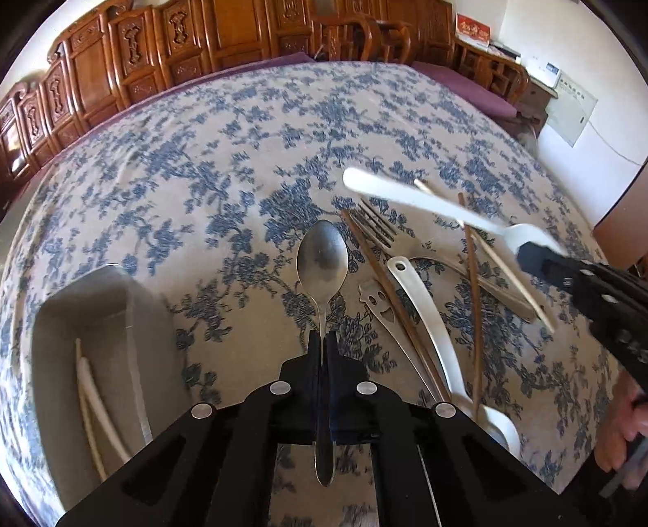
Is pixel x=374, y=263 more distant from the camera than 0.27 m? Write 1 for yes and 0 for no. 0
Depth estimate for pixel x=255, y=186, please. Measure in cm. 21.5
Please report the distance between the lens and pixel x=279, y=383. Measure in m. 0.080
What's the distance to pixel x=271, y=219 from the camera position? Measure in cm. 19.4
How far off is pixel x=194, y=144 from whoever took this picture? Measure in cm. 26.0
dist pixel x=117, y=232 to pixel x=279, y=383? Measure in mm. 235
